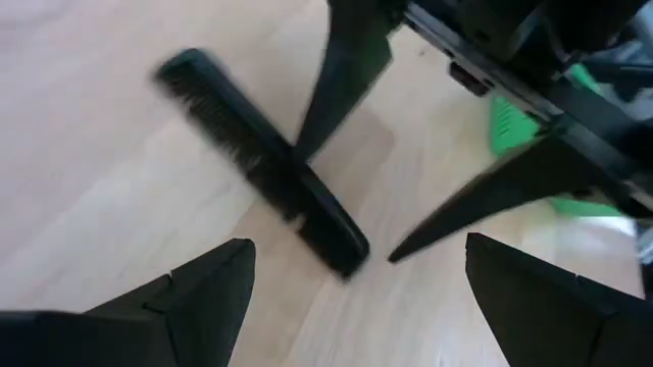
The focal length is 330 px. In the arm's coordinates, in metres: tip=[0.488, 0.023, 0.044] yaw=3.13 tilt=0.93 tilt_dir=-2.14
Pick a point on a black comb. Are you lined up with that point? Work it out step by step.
Black comb: pixel (255, 153)
Where the gripper would land if it went straight down: (288, 265)
Gap right in the picture ~ -0.022 m
Gap up in the picture ~ 0.049 m
Picture right, in the arm's axes = (cos(yaw), sin(yaw)) = (cos(3.13), sin(3.13)) = (-1.000, 0.012)
Picture up, in the arm's axes = (-sin(yaw), cos(yaw)) = (-0.012, -1.000)
Move = gap right * picture right + gap up * picture up = -0.022 * (-1.000, 0.012) + 0.049 * (-0.012, -1.000) = (0.021, -0.049) m
Goal = tip + move = (0.488, 0.023) + (0.021, -0.049) = (0.509, -0.026) m
Length of the move = sqrt(0.021**2 + (-0.049)**2) = 0.053 m
Lined up (within 0.02 m)? 0.053 >= 0.02, so no
